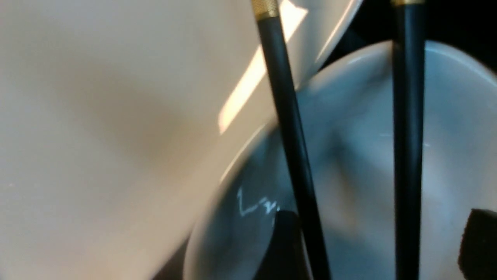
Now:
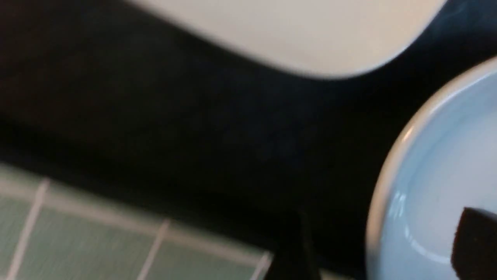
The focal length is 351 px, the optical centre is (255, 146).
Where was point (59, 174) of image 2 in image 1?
out of view
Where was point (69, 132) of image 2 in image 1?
out of view
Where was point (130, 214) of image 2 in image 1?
out of view
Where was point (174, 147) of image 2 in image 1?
out of view
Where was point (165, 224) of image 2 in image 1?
out of view
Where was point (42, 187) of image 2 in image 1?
out of view
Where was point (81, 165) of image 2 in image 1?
out of view
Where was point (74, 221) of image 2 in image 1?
out of view
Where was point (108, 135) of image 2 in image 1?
out of view
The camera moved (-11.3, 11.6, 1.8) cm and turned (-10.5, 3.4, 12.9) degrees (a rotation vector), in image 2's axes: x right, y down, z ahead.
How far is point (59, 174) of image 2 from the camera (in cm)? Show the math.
Match in image 1: out of view, so can't triangulate
Depth by eye ≈ 13.1 cm
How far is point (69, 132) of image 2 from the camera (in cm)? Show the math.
Match in image 1: out of view, so can't triangulate
Depth by eye ≈ 12.8 cm
